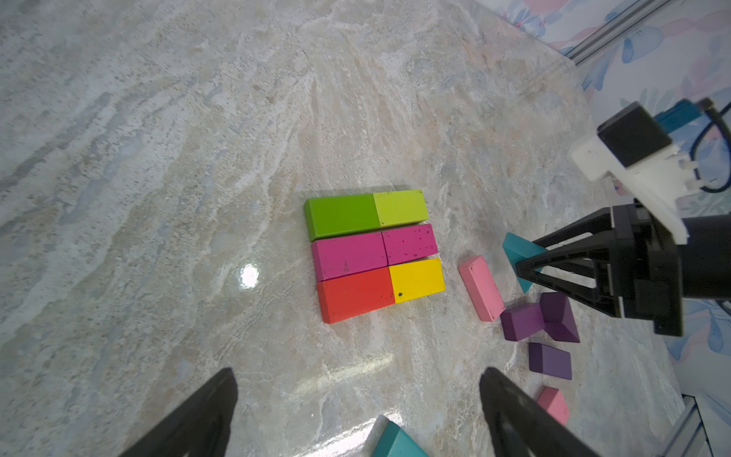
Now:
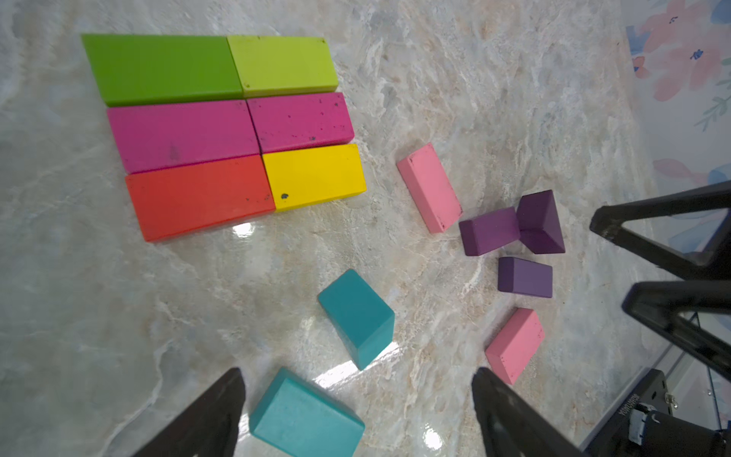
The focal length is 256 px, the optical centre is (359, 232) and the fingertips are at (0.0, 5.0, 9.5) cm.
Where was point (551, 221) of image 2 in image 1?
[567, 315]
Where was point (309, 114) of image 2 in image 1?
[413, 239]
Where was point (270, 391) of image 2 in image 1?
[385, 439]
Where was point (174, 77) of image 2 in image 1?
[348, 220]
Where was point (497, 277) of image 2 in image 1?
[528, 359]
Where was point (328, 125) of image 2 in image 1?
[424, 246]
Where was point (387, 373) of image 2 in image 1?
[455, 434]
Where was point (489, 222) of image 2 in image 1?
[521, 314]
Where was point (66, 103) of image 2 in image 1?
[287, 233]
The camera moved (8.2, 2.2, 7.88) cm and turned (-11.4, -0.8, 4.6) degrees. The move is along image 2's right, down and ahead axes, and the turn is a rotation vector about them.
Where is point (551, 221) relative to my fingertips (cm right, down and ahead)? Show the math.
Same point in image 1: (567, 315)
Lens distortion: small, but non-square pixels can throw off triangulation
Depth by eye ≈ 23.2 cm
Right of the camera = (x - centre x) · depth / focal length = (551 - 359) · 23.2 / 256 = 17.4 cm
Down from the camera = (y - centre y) · depth / focal length = (221 - 232) · 23.2 / 256 = -1.0 cm
From the fingertips = (right, down, depth) - fingertips = (17.4, -1.0, 23.2) - (0.0, 5.0, 9.5) = (17.4, -6.0, 13.7) cm
If I closed now, would that point be between the fingertips? no
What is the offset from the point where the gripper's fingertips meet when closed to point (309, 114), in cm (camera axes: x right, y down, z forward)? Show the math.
Same point in image 1: (413, 239)
Lens distortion: small
With the camera's turn undone = (413, 239) rotated by (11.4, 0.8, -4.6) degrees = (416, 183)
Disparity in x = 416 - 309 = 107 px
Pixels from centre = 416 - 359 = 57 px
Depth = (focal length · move right - pixels from centre · move ahead) / disparity = (256 · 8.2 - 57 · 7.88) / 107 = (2099.2 - 449.16) / 107 = 1650.04 / 107 = 15.4 cm
Right of the camera ≈ -3.0 cm
Down from the camera ≈ -6.7 cm
From the fingertips = (right, down, depth) - fingertips = (-3.0, -6.7, 15.4) - (0.0, 5.0, 9.5) = (-3.0, -11.7, 5.9) cm
If I closed now, would that point be between the fingertips? no
